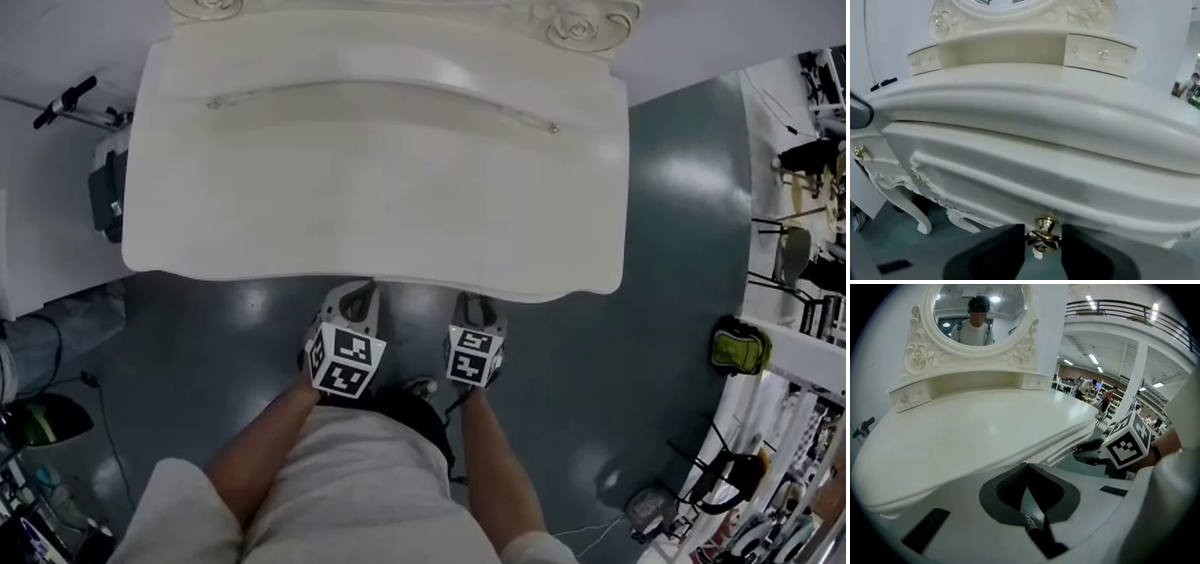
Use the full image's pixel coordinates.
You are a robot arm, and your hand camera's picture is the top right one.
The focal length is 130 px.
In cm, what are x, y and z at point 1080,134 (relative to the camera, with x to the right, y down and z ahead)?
(3.0, -0.3, 6.8)

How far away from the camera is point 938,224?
2.208ft

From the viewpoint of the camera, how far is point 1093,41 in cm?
24.7

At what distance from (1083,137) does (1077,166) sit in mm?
17

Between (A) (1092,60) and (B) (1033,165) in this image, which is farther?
(A) (1092,60)

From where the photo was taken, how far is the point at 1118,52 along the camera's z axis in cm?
23.8

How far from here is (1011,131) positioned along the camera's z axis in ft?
0.29

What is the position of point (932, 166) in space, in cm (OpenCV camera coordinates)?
(-8.9, 2.3, 11.5)

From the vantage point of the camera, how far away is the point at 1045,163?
7.5 cm

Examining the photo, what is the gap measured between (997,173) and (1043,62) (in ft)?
1.34

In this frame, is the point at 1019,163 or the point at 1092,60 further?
the point at 1092,60

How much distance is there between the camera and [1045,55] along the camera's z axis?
1.209 ft

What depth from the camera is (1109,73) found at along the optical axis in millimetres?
271

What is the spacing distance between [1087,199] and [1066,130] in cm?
4.2

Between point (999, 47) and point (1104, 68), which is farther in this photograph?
point (999, 47)

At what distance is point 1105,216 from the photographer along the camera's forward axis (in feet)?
0.21

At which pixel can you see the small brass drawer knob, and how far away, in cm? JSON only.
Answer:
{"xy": [1045, 236], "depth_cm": 8.7}

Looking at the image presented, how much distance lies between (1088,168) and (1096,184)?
0.41 inches
